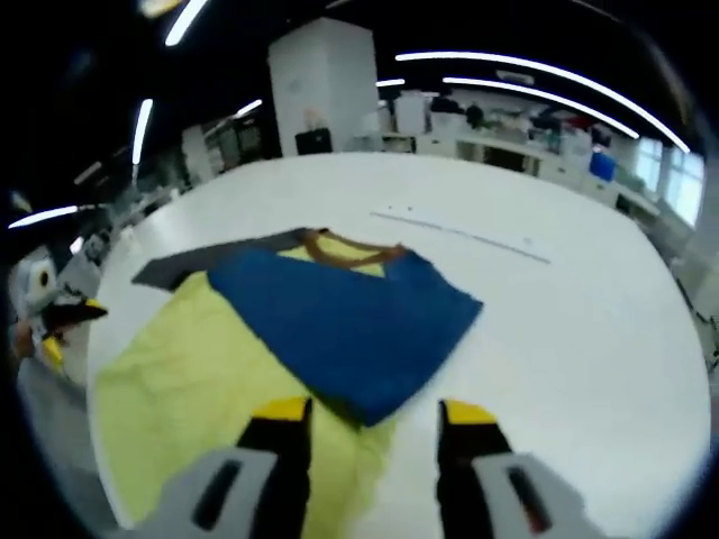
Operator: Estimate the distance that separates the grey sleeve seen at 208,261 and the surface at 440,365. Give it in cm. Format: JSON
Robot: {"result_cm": 37.0}
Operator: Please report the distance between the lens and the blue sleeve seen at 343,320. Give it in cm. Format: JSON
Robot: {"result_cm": 20.2}
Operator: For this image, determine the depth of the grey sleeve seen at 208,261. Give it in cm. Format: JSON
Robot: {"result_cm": 32.1}
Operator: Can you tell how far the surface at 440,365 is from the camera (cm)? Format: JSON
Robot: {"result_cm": 16.2}
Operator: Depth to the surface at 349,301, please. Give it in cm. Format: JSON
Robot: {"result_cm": 22.1}
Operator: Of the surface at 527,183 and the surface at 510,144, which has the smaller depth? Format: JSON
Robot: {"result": "surface at 527,183"}
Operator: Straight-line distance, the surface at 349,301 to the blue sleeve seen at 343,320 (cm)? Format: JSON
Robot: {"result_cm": 2.5}
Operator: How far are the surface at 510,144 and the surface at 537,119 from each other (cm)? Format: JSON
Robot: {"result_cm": 390.1}
